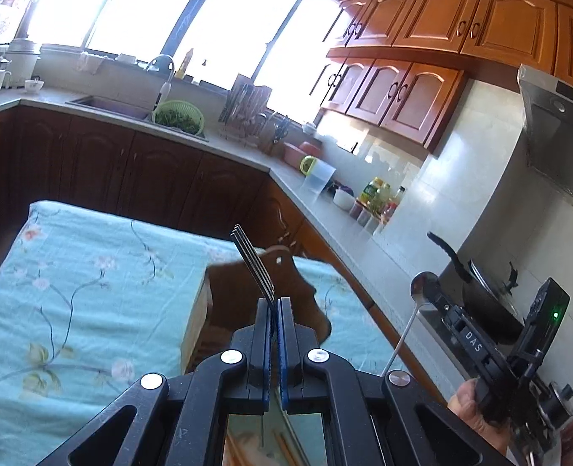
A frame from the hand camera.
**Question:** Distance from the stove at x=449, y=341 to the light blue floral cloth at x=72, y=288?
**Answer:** 843 mm

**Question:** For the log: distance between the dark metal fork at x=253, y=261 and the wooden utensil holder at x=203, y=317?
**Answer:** 145 mm

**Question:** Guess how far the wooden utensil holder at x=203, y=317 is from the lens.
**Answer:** 229 mm

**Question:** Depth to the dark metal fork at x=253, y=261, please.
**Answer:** 119 mm

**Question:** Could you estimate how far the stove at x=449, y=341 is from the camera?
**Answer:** 566 mm

